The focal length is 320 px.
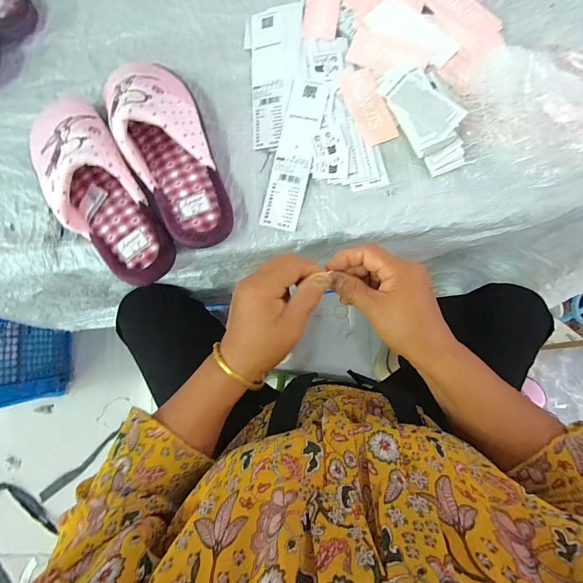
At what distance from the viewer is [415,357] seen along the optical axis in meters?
0.286

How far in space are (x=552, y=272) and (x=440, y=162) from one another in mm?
299

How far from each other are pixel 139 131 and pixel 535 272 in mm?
622

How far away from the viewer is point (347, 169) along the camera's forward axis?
14.90 inches

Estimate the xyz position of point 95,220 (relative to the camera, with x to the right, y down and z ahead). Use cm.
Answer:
(-22.3, -8.0, 36.9)

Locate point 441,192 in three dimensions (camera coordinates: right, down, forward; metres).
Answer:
(0.175, -0.116, 0.379)

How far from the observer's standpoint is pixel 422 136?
0.353m

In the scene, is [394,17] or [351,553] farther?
[394,17]

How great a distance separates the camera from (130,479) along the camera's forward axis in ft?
0.920

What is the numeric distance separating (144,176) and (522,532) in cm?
43.9

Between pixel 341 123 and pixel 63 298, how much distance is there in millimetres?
472

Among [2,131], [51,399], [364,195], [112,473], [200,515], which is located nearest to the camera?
[200,515]

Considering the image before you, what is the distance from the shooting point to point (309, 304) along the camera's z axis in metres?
0.292

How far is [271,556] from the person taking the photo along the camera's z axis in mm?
180

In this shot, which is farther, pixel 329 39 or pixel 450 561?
pixel 329 39

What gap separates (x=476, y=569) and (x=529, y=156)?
38.6 centimetres

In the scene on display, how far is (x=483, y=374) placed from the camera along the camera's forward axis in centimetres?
28.6

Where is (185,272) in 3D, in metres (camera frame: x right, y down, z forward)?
(-0.150, -0.027, 0.457)

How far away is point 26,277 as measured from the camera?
405 millimetres

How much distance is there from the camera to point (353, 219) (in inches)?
14.94

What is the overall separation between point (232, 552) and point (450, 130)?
0.415 m

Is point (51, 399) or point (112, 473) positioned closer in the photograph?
point (112, 473)

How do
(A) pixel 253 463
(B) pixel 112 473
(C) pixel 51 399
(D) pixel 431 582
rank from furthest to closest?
(C) pixel 51 399 > (B) pixel 112 473 > (A) pixel 253 463 > (D) pixel 431 582
